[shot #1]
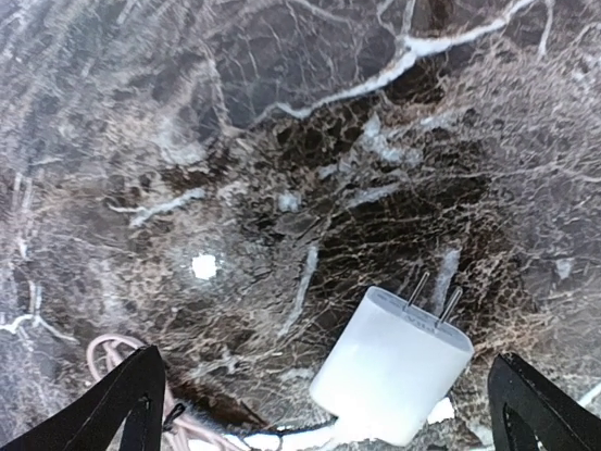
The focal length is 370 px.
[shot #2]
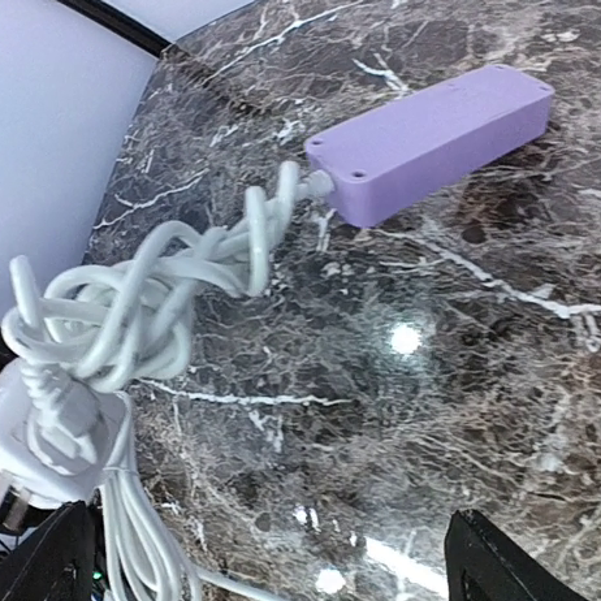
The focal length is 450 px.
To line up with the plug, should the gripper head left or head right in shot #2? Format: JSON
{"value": "left"}

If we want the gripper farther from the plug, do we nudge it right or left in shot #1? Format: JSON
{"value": "left"}

